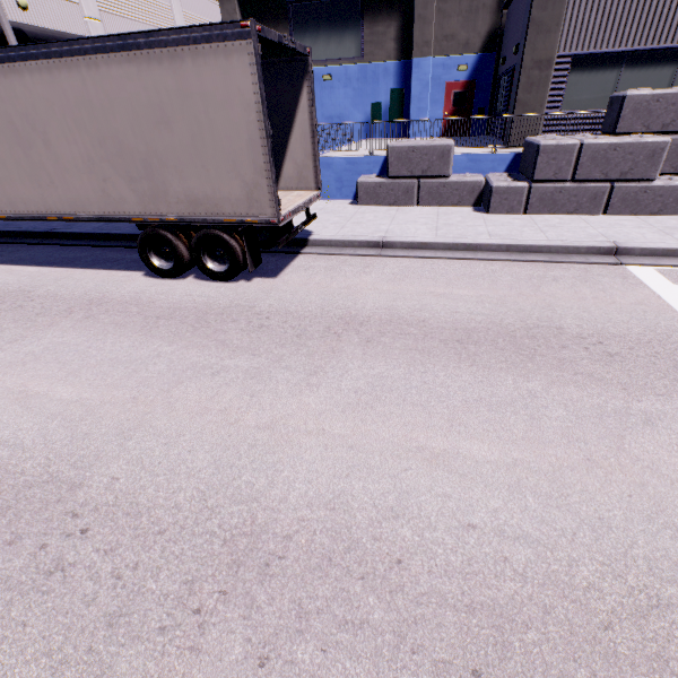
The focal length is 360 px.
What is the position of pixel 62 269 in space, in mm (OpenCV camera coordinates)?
(-6574, -1663, 8809)

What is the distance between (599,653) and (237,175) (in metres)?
7.13

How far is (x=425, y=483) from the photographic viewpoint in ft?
10.6

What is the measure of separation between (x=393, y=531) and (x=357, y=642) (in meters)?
0.77

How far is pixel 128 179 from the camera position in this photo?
686cm

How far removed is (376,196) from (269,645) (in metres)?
11.7

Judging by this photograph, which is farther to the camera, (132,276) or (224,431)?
(132,276)

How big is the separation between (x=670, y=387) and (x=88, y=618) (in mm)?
5953

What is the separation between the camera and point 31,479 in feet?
11.6

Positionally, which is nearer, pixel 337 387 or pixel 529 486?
pixel 529 486

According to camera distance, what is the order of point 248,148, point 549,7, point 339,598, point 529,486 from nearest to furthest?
1. point 339,598
2. point 529,486
3. point 248,148
4. point 549,7

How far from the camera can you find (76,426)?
414 centimetres

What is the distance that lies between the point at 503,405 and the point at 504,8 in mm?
20301

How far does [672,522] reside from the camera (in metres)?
2.79

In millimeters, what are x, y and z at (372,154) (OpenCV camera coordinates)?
(1151, -6236, 12147)

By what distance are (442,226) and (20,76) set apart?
8.90m

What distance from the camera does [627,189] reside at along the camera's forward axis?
921 centimetres

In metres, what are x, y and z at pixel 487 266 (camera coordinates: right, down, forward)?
(3.19, -1.56, 7.63)

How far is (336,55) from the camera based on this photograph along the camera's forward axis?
19192 millimetres

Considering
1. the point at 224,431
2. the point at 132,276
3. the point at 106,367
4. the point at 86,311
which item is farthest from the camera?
the point at 132,276

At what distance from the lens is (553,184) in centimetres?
958

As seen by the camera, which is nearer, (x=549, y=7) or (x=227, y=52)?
(x=227, y=52)

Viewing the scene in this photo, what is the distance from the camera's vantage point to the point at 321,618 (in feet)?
7.93
